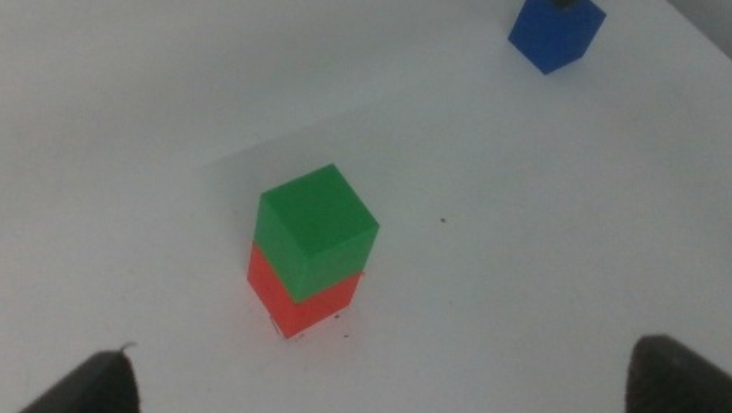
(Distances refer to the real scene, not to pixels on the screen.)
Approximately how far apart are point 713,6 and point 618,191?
39.3 cm

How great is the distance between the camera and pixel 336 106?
65.0 centimetres

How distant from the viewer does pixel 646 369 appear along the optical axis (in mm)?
110

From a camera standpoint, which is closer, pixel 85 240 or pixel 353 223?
pixel 353 223

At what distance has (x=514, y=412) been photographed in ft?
1.707

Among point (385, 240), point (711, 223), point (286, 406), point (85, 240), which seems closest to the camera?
point (286, 406)

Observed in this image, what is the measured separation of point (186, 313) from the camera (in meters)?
0.512

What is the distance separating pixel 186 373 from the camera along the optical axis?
48.8 cm

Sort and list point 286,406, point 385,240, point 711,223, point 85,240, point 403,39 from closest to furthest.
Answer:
point 286,406, point 85,240, point 385,240, point 711,223, point 403,39

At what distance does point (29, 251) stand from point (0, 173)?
0.068 metres

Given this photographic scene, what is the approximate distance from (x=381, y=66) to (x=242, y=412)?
0.330m

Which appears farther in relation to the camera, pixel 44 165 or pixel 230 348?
pixel 44 165

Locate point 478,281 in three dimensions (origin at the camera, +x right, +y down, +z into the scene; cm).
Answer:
(8.1, 5.4, 57.2)

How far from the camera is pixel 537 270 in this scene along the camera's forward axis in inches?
23.13

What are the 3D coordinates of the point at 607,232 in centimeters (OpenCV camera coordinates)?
(18.7, 2.0, 62.3)

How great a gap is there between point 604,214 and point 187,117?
33.5 centimetres

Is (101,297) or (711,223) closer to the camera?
(101,297)

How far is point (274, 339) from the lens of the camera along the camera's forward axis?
0.514 m

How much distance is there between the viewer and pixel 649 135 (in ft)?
2.277

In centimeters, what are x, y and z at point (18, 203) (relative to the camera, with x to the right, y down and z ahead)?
(-23.4, -0.2, 53.8)

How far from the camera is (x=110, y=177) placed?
56.7cm

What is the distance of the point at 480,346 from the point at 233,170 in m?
0.221

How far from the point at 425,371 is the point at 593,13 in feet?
1.122
